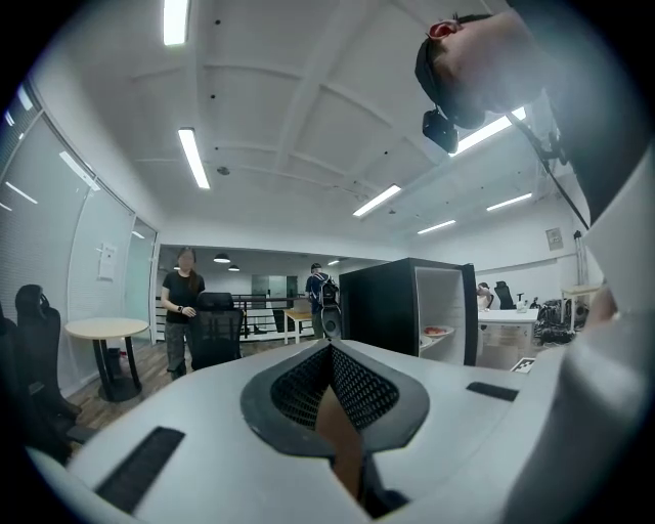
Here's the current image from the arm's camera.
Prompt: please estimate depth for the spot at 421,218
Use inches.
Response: 178.9

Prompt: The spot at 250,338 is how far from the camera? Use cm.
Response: 315.9

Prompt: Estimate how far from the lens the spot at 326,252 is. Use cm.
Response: 412.6

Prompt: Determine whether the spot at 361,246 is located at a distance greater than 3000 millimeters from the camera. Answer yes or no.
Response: yes

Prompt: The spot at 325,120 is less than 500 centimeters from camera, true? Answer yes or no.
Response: yes

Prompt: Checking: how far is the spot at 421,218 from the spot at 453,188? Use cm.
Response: 156.3

